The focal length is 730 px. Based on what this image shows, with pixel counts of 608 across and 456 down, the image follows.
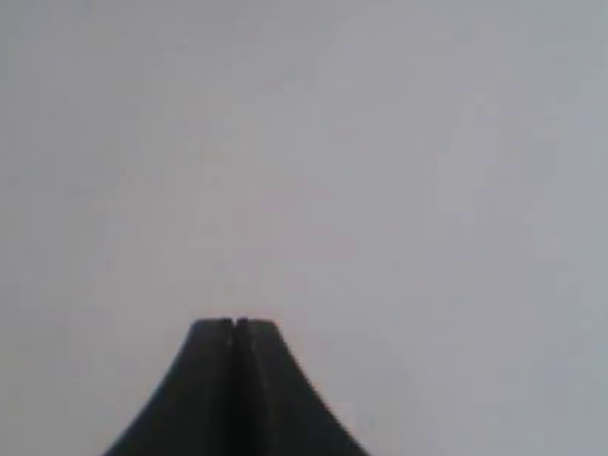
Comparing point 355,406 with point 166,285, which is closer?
point 166,285

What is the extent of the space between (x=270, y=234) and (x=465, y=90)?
227 mm

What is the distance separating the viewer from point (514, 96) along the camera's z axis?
71.6cm

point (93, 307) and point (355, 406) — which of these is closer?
point (93, 307)

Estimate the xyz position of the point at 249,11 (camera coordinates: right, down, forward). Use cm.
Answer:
(-4.7, -18.7, 62.2)

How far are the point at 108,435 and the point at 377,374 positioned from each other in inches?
10.53

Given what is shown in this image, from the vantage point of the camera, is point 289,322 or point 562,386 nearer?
point 289,322

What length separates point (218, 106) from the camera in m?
0.637

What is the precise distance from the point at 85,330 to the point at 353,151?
293 millimetres

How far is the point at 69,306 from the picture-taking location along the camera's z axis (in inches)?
25.05

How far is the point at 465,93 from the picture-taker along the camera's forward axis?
2.299 ft

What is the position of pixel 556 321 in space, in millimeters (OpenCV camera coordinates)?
(260, 95, 804)

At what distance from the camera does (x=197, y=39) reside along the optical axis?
2.025ft

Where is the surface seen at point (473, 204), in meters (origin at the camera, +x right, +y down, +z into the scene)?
(0.165, -0.024, 0.741)

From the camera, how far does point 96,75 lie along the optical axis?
0.601 metres

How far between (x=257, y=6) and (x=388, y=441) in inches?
17.65

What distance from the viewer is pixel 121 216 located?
634 mm

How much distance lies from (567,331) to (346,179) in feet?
0.988

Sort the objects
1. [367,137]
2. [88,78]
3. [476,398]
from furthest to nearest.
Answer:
[476,398]
[367,137]
[88,78]

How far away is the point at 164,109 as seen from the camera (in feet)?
2.046

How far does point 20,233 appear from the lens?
0.611m

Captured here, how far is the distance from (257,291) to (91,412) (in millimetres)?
185

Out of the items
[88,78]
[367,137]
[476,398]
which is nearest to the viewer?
[88,78]
